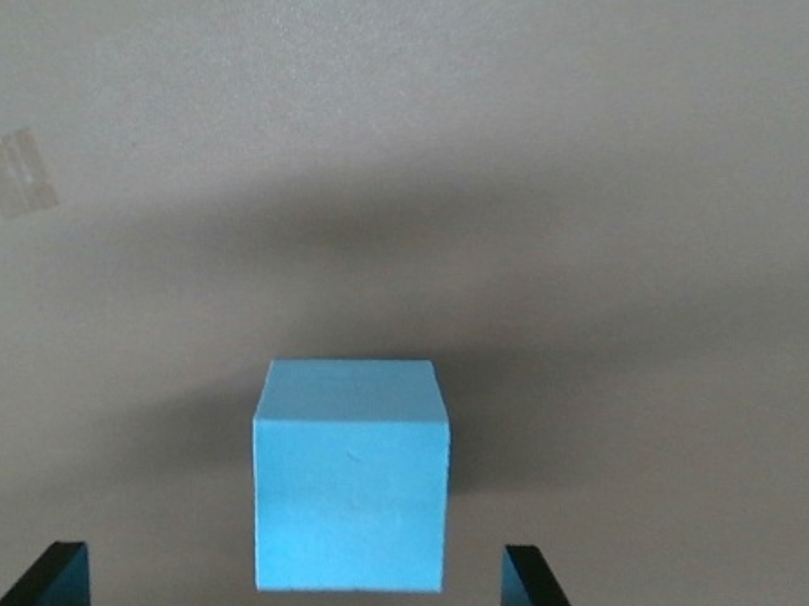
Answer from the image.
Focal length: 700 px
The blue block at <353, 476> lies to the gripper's right.
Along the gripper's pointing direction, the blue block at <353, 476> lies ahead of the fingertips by 0.033 metres.
